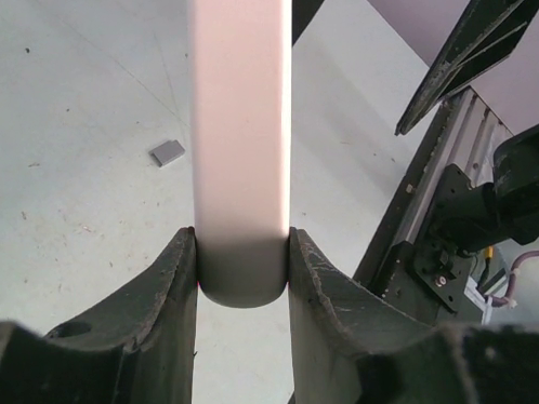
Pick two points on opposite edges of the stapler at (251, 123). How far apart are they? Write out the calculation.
Actual span ~ 2.7 cm
Edges: (191, 123), (290, 123)
Apparent span = 290 - 191 = 99 px
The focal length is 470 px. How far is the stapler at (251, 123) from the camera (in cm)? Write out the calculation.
Depth = focal length * actual span / apparent span = 470 * 2.7 / 99 = 12.8 cm
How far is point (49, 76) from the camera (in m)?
0.347
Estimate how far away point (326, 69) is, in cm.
54.7
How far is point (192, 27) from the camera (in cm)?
11.9
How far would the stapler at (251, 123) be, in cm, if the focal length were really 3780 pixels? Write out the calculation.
Depth = focal length * actual span / apparent span = 3780 * 2.7 / 99 = 103.1 cm
